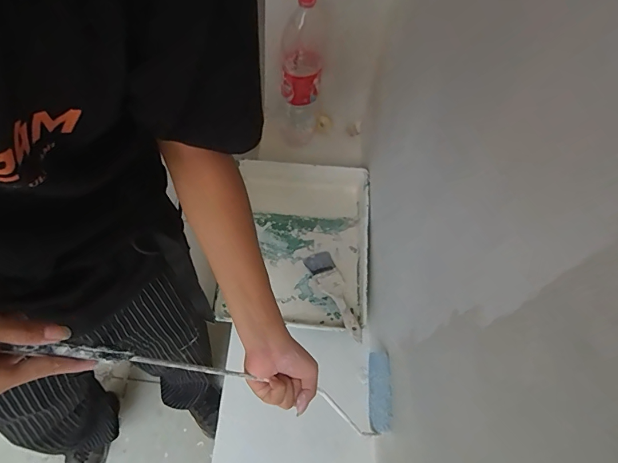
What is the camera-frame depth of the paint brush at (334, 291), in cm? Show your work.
Edges: (312, 254), (360, 342)
Physical span parallel to the image plane ≈ 19.0 cm
Span in the image = √((360 − 312)² + (342 − 254)²) = 100 px
Focal length ≈ 400 px
Distance = focal length × physical span / span in the image = 400 × 19.0 / 100 = 76.0 cm
